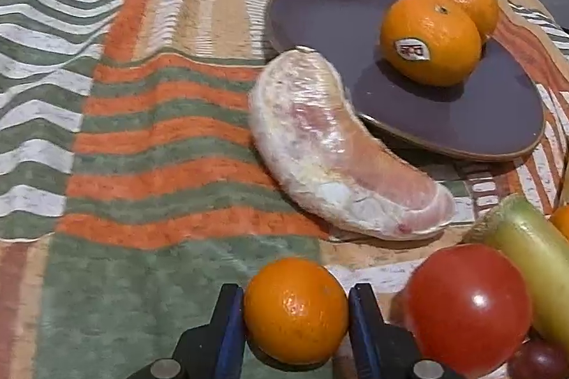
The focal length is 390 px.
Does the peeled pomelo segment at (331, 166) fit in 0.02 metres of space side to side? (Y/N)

N

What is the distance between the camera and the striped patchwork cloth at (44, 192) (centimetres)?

approx. 14.3 centimetres

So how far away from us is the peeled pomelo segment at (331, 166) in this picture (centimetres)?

approx. 15.7 centimetres

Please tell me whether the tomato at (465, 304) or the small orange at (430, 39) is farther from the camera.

the small orange

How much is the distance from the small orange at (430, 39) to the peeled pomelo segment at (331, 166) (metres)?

approx. 0.102 metres

